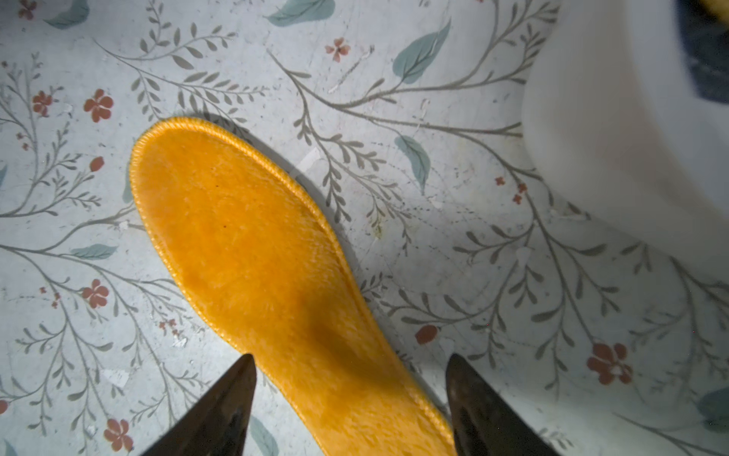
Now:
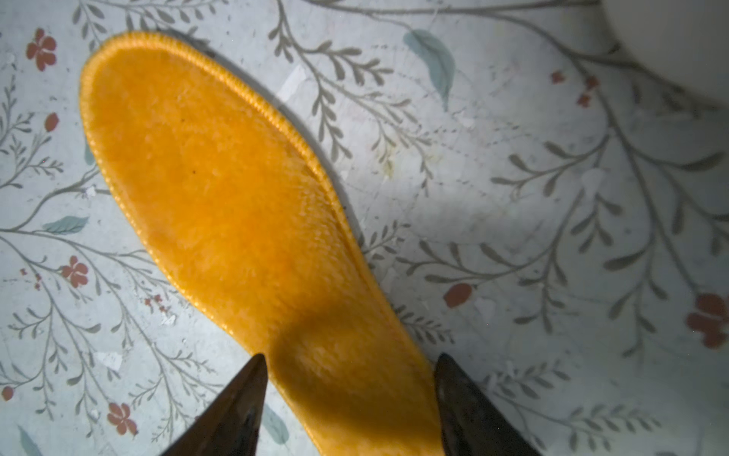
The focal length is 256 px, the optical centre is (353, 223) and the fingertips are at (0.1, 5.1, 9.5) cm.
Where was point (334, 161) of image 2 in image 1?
[337, 222]
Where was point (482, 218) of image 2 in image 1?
[446, 276]
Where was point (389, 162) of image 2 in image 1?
[379, 227]
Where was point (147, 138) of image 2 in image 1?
[186, 198]
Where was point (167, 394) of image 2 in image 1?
[168, 411]
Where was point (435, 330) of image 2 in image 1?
[408, 362]
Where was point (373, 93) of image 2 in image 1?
[370, 175]
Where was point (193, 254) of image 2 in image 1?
[221, 293]
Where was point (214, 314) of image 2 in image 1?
[238, 343]
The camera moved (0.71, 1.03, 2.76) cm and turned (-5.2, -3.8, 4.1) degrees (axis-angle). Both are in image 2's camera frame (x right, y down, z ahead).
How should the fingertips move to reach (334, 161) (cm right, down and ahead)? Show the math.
Same point in image 1: (337, 222)
Lens distortion: small, but non-square pixels can throw off triangulation
Depth ≈ 9.7 cm
Right of the camera = (x − centre x) × depth ÷ focal length = (334 − 353) × 9.7 ÷ 256 = -0.7 cm
Down from the camera = (y − centre y) × depth ÷ focal length = (161 − 223) × 9.7 ÷ 256 = -2.3 cm
Offset = (right, down, depth) − fingertips = (-0.7, -2.3, 9.7) − (0.1, 5.1, 9.5) = (-0.8, -7.4, 0.2) cm
Would the fingertips close on that exact spot? no
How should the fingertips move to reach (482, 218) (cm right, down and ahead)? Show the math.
Same point in image 1: (446, 276)
Lens distortion: small, but non-square pixels can throw off triangulation
Depth ≈ 9.0 cm
Right of the camera = (x − centre x) × depth ÷ focal length = (482 − 353) × 9.0 ÷ 256 = 4.5 cm
Down from the camera = (y − centre y) × depth ÷ focal length = (218 − 223) × 9.0 ÷ 256 = -0.2 cm
Offset = (right, down, depth) − fingertips = (4.5, -0.2, 9.0) − (0.1, 5.1, 9.5) = (4.4, -5.3, -0.5) cm
Would the fingertips close on that exact spot? no
